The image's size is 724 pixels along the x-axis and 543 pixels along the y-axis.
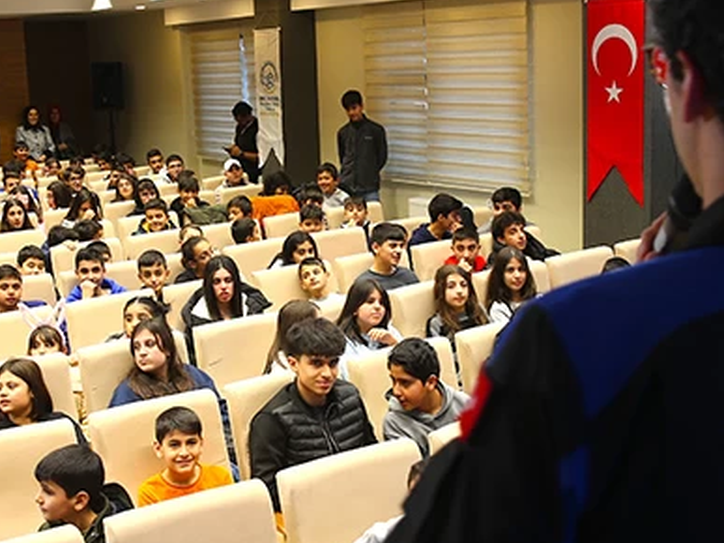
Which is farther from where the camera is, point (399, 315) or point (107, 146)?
point (107, 146)

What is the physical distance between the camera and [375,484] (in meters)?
3.80

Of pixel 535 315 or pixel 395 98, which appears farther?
pixel 395 98

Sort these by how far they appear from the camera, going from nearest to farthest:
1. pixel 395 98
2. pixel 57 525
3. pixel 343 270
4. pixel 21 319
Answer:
pixel 57 525 → pixel 21 319 → pixel 343 270 → pixel 395 98

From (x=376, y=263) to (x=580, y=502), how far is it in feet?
20.4

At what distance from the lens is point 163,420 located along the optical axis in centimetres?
410

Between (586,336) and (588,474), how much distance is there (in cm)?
10

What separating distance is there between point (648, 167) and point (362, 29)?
5.22 metres

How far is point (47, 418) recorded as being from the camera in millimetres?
4876

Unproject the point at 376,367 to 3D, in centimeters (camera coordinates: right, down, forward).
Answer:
(6, 42, 509)

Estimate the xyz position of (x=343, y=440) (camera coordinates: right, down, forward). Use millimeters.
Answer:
(-76, 669, 4559)

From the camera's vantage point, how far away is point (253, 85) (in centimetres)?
1519

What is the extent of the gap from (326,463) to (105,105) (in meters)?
15.9

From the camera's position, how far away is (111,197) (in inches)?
470

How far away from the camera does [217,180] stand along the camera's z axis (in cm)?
1346

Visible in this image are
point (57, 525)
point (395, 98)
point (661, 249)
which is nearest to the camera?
point (661, 249)

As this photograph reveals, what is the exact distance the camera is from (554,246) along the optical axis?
10760 millimetres

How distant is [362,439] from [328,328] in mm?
488

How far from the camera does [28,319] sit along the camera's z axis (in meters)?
6.31

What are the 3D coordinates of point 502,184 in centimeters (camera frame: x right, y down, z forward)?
(136, -85, 1129)

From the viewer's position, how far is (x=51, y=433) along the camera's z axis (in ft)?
14.0

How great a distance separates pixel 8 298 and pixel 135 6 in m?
10.7

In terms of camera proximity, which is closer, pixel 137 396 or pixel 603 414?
pixel 603 414
